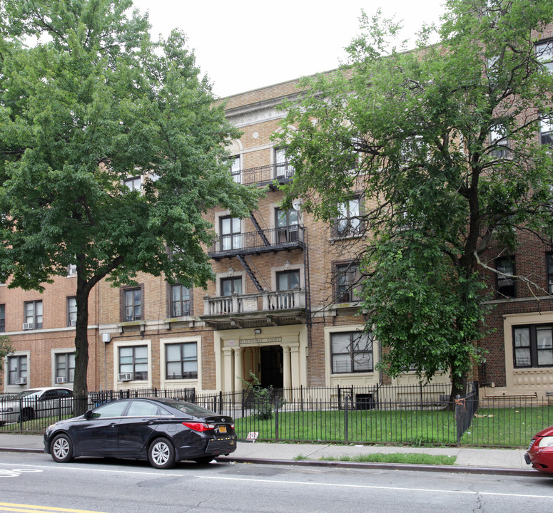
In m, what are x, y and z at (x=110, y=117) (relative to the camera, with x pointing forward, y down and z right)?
(17.91, -4.23, -5.04)

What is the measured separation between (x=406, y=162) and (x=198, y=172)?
6.82 metres

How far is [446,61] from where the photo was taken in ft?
57.2

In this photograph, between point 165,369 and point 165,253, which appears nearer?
point 165,253

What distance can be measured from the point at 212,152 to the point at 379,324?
7788 millimetres

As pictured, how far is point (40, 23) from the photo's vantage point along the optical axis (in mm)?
20797

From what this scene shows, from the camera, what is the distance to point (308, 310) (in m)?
26.9

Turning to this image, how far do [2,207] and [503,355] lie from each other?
19.1m

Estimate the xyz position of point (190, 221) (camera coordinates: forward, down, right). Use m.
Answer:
(18.52, -1.09, -2.71)

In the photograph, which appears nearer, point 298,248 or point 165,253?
point 165,253

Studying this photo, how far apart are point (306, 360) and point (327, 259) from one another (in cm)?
475

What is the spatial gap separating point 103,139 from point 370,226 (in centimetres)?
1088

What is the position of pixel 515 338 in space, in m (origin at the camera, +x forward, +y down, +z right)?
(23.61, 3.30, 9.56)

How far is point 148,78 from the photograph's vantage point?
2006cm

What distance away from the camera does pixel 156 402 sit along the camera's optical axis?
1284 centimetres

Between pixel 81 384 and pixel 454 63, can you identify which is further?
pixel 81 384

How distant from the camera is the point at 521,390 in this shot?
22953mm

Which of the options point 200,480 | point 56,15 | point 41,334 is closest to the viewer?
point 200,480

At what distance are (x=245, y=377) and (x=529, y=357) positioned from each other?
1347cm

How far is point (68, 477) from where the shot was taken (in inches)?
441

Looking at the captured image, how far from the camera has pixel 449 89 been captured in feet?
56.0

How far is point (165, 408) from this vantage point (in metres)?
12.6

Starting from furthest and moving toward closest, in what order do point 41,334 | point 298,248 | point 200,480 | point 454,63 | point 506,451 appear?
1. point 41,334
2. point 298,248
3. point 454,63
4. point 506,451
5. point 200,480
